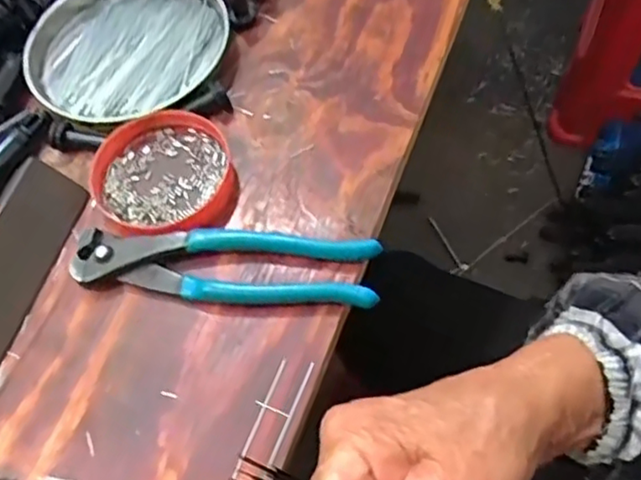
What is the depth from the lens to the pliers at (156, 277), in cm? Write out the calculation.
Edges: (68, 271), (372, 290)
Real size across the line of sight ≈ 16.3 cm
Size in pixels = sqrt((372 - 68)^2 + (290 - 271)^2) = 305 px
Focal length ≈ 640 px
Depth = focal length * real size / size in pixels = 640 * 16.3 / 305 = 34.2 cm
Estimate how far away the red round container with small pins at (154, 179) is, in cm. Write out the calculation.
Edges: (89, 177), (237, 177)
Real size across the line of sight ≈ 8.8 cm
Size in pixels = 237 - 89 = 148 px
Depth = focal length * real size / size in pixels = 640 * 8.8 / 148 = 38.1 cm
